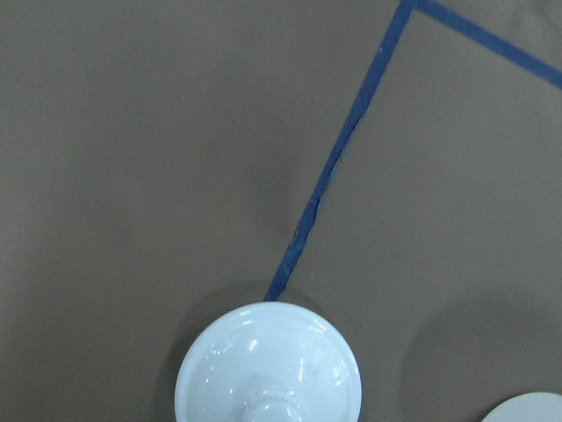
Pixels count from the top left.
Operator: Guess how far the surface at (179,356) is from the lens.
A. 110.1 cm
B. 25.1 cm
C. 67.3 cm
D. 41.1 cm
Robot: B
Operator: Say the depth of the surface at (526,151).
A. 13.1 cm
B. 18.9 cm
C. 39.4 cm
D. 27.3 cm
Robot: D
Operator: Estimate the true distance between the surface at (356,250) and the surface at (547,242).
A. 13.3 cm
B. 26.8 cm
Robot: A
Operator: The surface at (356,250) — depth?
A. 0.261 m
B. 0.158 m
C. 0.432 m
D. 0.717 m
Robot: A
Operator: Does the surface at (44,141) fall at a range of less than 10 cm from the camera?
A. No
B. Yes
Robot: A
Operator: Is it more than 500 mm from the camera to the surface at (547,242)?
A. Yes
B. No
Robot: B
